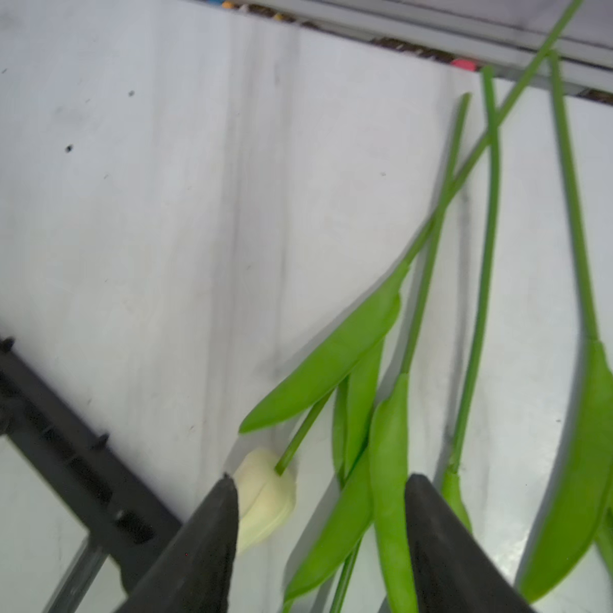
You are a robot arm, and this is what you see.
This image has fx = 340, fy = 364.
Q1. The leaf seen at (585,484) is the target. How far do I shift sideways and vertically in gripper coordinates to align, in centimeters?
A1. right 11.2 cm / down 4.3 cm

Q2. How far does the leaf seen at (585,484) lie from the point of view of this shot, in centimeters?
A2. 14.6 cm

